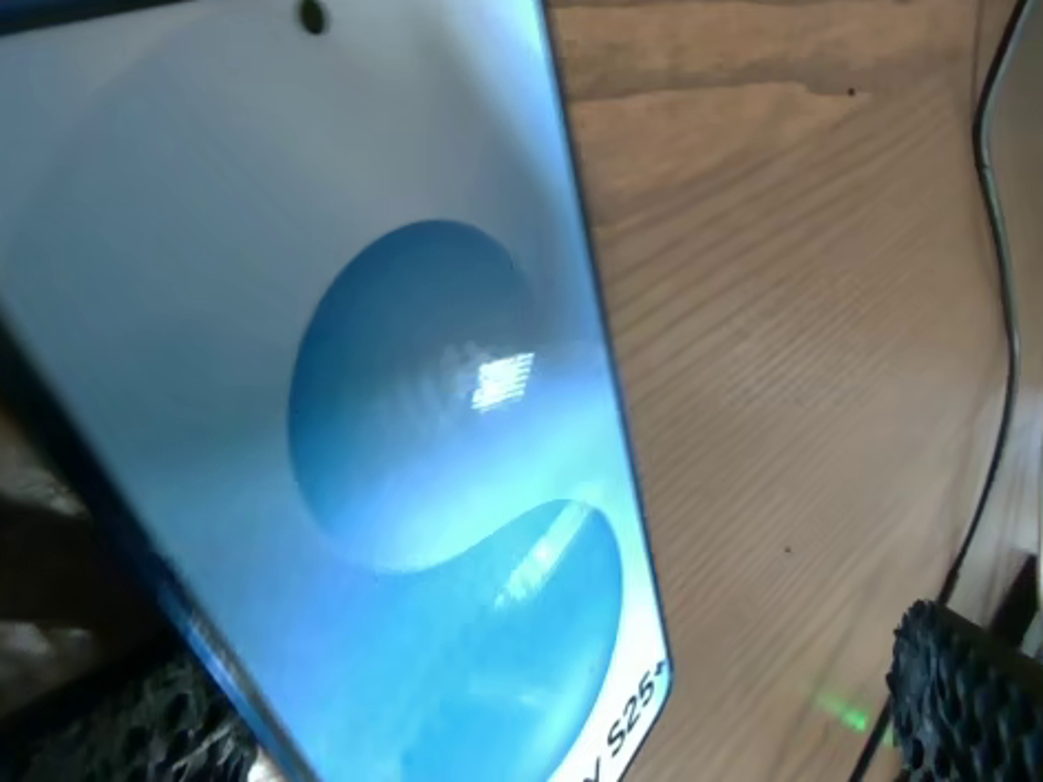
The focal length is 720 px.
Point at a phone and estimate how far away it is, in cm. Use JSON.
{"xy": [230, 195], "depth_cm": 7.2}
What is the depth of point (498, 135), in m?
0.10
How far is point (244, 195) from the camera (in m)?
0.07
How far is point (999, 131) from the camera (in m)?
0.26
